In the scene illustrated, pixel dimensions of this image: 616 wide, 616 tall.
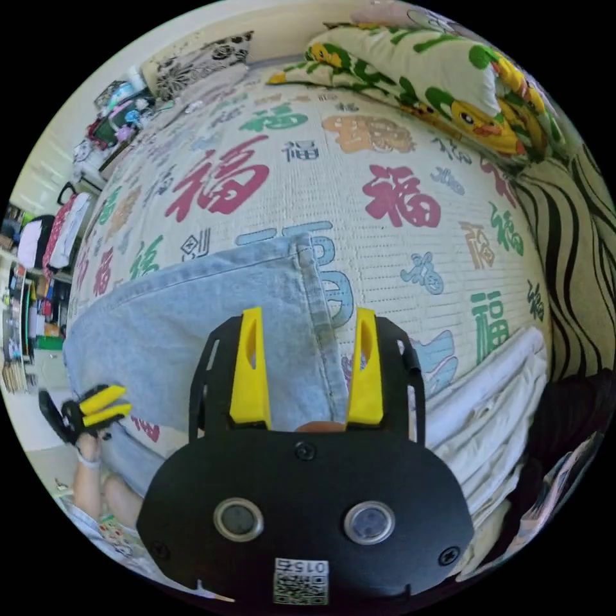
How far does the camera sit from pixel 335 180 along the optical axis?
0.22 meters

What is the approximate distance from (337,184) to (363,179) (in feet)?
0.14

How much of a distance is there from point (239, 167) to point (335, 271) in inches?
10.36

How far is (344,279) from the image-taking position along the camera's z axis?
0.20m

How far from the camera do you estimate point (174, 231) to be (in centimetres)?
24.1

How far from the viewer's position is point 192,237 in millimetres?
232

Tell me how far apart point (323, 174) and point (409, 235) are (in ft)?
0.51

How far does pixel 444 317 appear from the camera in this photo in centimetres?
18.2

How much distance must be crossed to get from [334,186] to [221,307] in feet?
0.74

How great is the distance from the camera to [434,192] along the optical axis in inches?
8.05

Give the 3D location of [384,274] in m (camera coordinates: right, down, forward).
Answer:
(0.092, -0.045, 0.196)

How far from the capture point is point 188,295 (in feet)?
0.70

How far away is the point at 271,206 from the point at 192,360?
23.3 cm

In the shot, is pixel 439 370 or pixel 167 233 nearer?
pixel 439 370

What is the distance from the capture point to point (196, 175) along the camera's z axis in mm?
259

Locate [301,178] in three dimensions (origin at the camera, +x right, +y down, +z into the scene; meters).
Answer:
(-0.005, -0.202, 0.226)

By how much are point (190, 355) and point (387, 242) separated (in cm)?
29.1

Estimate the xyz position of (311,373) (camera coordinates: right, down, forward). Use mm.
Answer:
(7, 65, 188)

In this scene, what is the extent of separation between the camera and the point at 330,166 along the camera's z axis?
0.23m

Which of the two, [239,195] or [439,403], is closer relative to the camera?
[439,403]
